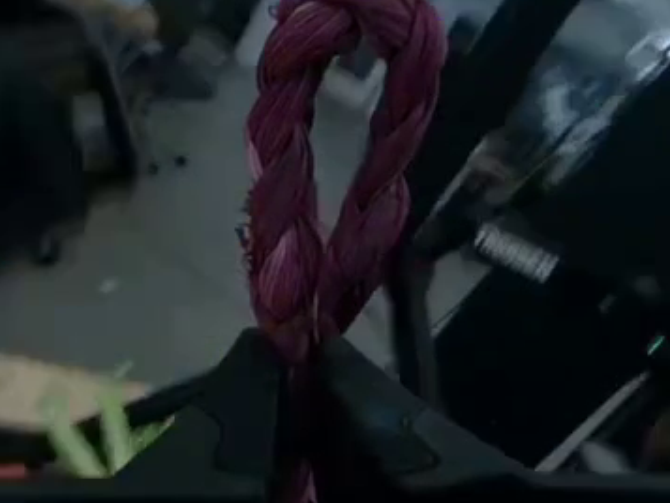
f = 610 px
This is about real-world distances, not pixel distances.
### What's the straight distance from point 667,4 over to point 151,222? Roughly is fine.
3.9 metres

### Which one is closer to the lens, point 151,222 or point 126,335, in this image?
point 126,335

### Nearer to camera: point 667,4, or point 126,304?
point 126,304

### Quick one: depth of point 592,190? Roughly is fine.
2.5 metres

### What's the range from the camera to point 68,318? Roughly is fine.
2.2 metres

